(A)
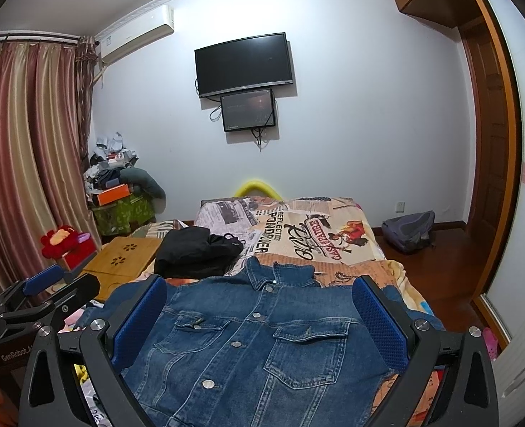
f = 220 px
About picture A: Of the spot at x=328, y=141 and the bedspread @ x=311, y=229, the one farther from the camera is the spot at x=328, y=141.
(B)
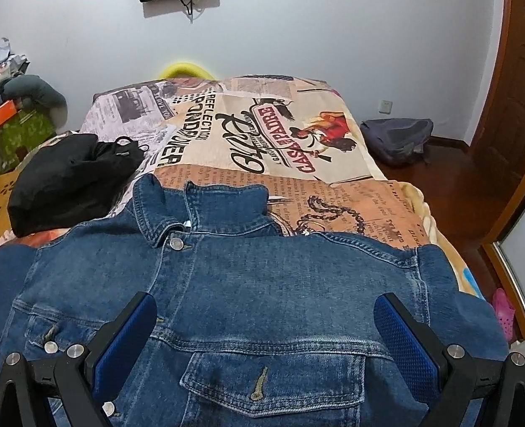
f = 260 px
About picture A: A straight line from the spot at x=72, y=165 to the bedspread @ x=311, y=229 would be 2.00 m long.
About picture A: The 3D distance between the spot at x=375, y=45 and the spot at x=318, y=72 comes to 0.58 m.
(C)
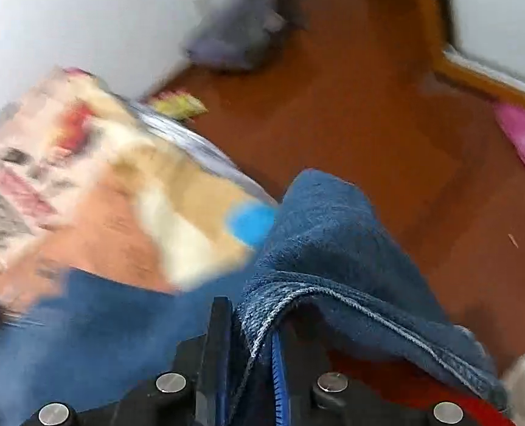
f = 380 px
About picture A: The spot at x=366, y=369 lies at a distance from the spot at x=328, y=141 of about 1.58 m.
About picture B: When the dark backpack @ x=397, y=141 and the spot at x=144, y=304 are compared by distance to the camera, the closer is the spot at x=144, y=304.
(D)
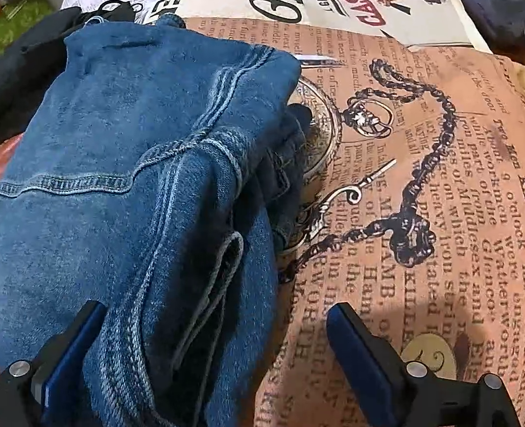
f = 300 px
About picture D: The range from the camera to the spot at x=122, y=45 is 0.17 m.
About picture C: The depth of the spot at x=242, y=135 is 1.24 m.
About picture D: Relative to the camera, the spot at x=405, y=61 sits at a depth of 0.24 m.
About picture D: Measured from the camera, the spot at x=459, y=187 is 0.13 m away.
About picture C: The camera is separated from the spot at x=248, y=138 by 1.22 m.
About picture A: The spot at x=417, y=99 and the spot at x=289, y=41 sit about 1.12 m from each other.
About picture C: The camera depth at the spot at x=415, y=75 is 1.09 m.
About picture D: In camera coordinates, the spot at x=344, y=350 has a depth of 0.09 m.
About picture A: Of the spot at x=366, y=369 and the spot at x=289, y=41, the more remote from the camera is the spot at x=289, y=41.
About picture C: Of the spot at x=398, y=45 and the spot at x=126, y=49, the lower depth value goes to the spot at x=398, y=45.
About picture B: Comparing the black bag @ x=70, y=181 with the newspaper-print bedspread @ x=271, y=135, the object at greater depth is the newspaper-print bedspread.
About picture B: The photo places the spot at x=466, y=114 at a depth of 1.46 m.
